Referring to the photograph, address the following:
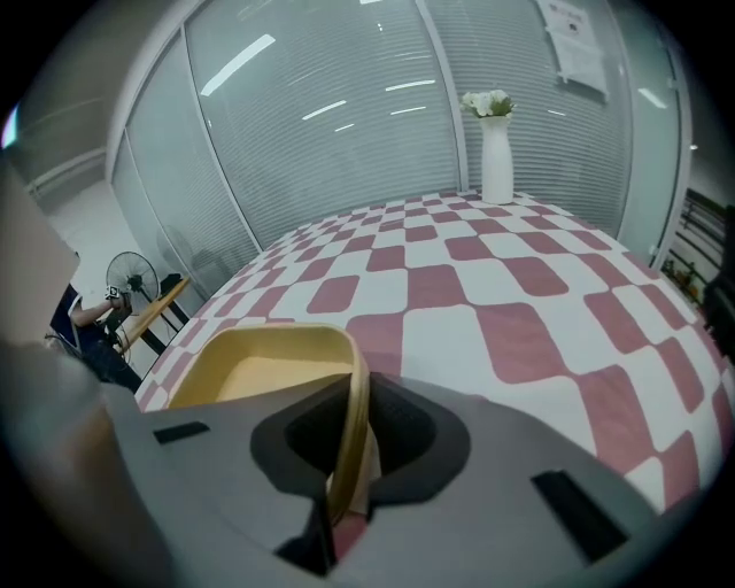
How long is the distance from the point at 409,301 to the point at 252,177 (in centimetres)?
95.7

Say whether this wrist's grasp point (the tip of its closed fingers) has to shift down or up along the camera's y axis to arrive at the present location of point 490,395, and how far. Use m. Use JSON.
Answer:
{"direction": "down", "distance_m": 0.022}

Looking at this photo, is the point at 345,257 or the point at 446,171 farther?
the point at 446,171

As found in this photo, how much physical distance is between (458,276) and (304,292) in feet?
0.761

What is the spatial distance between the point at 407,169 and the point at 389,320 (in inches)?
25.66

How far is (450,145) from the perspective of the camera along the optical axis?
49.0 centimetres

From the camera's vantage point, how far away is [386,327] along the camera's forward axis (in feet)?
0.573

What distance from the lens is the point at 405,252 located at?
292 millimetres

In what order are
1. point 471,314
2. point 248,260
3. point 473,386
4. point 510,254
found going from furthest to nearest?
point 248,260
point 510,254
point 471,314
point 473,386

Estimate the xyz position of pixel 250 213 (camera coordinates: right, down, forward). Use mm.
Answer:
(-637, -420, 787)

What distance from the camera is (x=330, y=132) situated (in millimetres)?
524

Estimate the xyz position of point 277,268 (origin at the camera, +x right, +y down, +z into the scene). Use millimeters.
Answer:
(-233, -57, 410)

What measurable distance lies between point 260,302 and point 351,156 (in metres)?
0.633

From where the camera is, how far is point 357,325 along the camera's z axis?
0.615 ft

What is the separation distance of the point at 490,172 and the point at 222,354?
25.56 inches

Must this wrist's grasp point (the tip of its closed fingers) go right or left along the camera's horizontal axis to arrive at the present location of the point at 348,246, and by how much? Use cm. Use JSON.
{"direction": "left", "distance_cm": 3.9}

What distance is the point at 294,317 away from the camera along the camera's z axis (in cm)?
22.9

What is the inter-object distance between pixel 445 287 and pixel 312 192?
2.430 feet

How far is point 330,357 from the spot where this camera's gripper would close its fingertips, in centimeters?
3.6

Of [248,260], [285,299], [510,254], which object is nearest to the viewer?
[510,254]

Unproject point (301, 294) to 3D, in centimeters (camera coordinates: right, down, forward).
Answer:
(-11.0, 0.7, 27.3)

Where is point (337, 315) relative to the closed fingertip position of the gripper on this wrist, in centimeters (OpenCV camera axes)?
(-3.2, -2.2, 10.3)

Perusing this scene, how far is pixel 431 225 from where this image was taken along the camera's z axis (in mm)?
362

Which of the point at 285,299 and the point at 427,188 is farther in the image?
the point at 427,188

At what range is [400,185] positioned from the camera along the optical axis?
625mm

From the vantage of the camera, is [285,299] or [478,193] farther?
[478,193]

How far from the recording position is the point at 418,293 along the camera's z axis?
202 mm
